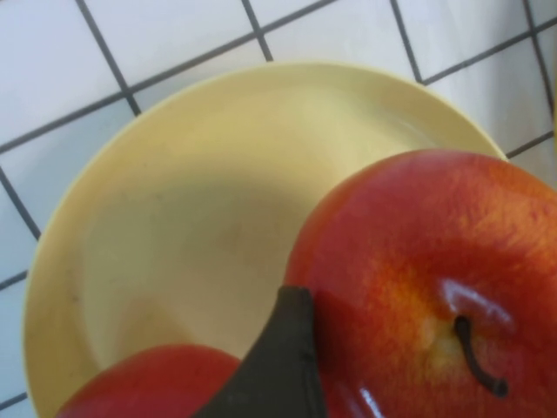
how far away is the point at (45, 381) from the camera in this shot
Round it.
Maybe 19 cm.

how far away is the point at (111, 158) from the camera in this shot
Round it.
Maybe 19 cm.

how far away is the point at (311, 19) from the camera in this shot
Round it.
Maybe 20 cm.

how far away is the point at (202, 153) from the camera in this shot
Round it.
Maybe 20 cm.

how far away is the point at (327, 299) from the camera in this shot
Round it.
Maybe 10 cm.

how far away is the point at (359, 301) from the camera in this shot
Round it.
Maybe 10 cm.

